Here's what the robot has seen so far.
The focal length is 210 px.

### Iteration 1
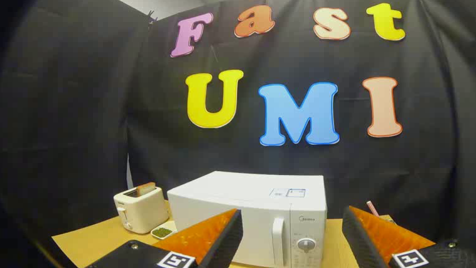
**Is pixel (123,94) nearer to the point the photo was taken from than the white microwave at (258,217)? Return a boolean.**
false

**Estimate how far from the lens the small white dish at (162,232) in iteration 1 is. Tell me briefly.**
Estimated at 25.7 inches.

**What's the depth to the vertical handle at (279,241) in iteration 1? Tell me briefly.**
About 15.1 inches.


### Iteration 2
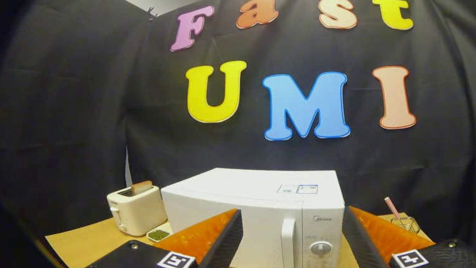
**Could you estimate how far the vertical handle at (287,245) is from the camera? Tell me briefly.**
Approximately 12.3 inches.

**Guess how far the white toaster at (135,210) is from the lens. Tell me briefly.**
Looks like 22.4 inches.

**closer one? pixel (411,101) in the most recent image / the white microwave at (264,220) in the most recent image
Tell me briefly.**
The closer one is the white microwave at (264,220) in the most recent image.

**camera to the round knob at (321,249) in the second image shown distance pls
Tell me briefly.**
Somewhere near 11.7 inches.

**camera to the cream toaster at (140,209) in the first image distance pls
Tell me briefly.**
About 24.6 inches from the camera.

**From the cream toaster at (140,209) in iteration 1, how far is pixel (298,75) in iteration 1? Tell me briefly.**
Around 33.7 inches, point to point.

